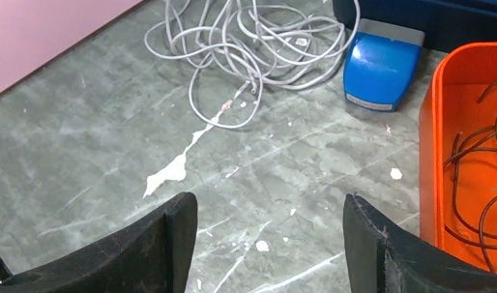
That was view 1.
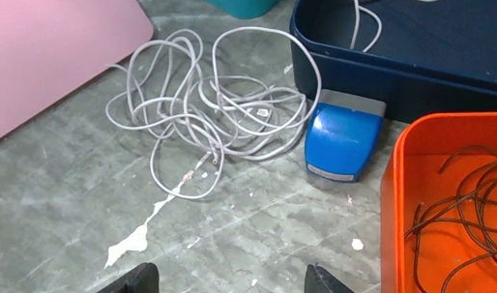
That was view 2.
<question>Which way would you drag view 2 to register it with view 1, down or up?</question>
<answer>Up.</answer>
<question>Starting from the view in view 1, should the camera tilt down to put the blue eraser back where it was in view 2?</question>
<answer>No.</answer>
